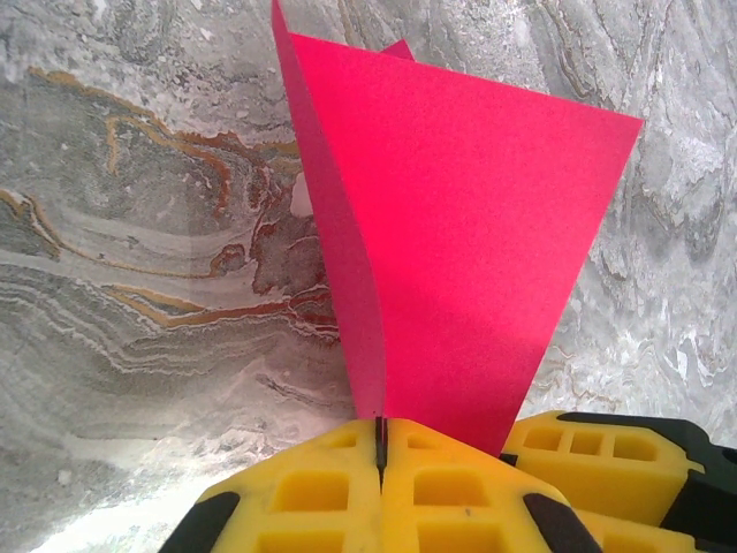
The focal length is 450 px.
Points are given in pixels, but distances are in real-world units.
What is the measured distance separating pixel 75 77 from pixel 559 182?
105mm

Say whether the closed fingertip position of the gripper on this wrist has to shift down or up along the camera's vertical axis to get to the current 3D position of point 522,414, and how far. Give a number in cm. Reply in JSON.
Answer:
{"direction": "down", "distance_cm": 2.7}

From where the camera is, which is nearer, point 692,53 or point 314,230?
point 314,230

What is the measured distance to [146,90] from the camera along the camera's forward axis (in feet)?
0.32

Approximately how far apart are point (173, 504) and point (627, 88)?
0.30 metres

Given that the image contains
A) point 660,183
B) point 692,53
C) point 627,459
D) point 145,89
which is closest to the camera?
point 145,89

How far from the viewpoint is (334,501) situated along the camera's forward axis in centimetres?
7.2

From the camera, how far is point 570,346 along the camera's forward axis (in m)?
0.23

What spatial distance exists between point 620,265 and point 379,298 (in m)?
0.22

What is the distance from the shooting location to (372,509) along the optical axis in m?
0.06

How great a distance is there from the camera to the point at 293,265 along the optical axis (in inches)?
4.90

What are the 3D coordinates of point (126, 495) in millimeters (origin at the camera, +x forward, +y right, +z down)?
(99, -55, 49)

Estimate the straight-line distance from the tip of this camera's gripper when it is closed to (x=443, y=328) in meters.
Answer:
0.03

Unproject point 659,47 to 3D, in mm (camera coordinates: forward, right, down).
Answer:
(296, 189, -152)

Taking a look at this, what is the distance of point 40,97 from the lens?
0.283 ft

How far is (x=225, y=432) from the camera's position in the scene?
114mm

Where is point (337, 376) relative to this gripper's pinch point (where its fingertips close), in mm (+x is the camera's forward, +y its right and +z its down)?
(44, -12, -5)

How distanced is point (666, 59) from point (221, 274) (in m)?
0.34

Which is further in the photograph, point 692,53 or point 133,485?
point 692,53

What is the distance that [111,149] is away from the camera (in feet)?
0.31

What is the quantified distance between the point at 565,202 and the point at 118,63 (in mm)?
102

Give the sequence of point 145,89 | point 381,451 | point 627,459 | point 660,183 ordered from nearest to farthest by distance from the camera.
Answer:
point 381,451
point 145,89
point 627,459
point 660,183

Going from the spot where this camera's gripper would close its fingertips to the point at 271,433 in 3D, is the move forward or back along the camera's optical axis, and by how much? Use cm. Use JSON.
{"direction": "forward", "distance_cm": 2.9}

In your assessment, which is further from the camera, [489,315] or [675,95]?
[675,95]

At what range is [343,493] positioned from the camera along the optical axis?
71 millimetres

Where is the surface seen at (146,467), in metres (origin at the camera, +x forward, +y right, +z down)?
(0.102, -0.052, 0.043)
